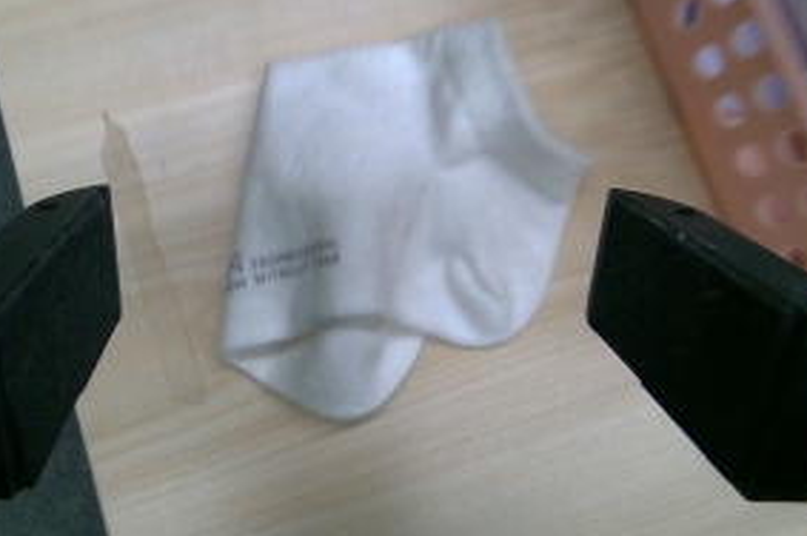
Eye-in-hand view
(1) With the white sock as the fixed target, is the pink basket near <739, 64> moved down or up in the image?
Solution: down
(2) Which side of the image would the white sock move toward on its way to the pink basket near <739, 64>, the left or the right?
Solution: right
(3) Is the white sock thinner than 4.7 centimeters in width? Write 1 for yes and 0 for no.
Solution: 0
